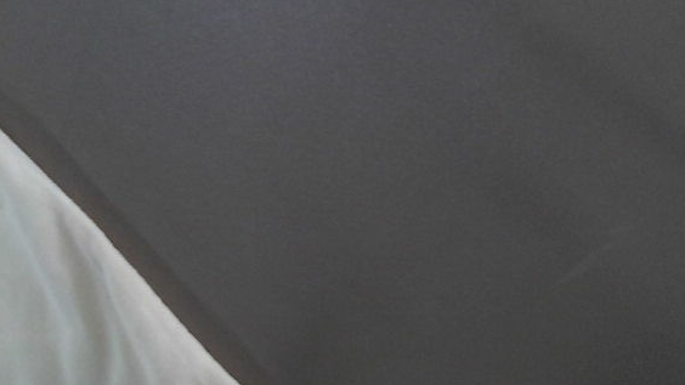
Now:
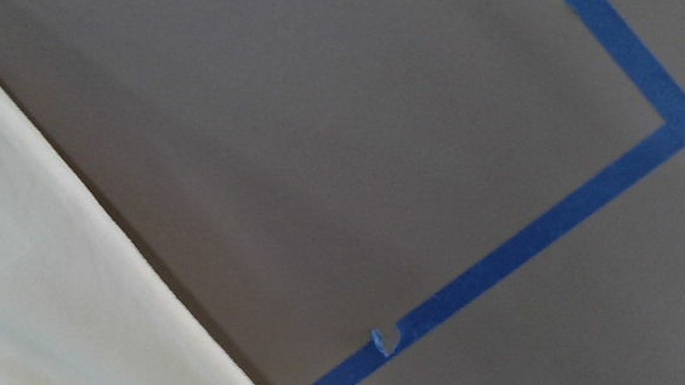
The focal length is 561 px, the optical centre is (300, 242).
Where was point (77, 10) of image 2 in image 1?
[205, 103]
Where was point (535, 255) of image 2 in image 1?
out of view
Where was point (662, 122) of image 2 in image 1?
out of view
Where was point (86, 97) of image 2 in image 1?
[215, 219]
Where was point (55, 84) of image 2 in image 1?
[171, 200]
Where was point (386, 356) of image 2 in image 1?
out of view
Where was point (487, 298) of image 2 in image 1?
out of view
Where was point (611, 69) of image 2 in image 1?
out of view
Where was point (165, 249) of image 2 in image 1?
out of view
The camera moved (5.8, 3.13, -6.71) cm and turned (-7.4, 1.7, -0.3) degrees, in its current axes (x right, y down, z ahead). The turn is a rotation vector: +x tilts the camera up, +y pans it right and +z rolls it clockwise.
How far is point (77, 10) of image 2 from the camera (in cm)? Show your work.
Same point in image 1: (205, 103)
Lens distortion: small
With the camera's turn undone = (205, 103) rotated by (7.4, -1.7, 0.3) degrees = (184, 21)
Shift in x = 184 − 77 = 107 px
Pixels from centre = 184 − 300 = -116 px
Depth = (focal length × move right − pixels from centre × move ahead) ÷ shift = (561 × 5.8 − (-116) × (-6.71)) ÷ 107 = (3253.8 − 778.36) ÷ 107 = 2475.44 ÷ 107 = 23.1 cm
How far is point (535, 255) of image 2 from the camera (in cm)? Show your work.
Same point in image 1: out of view, so can't triangulate
Estimated depth ≈ 20.3 cm
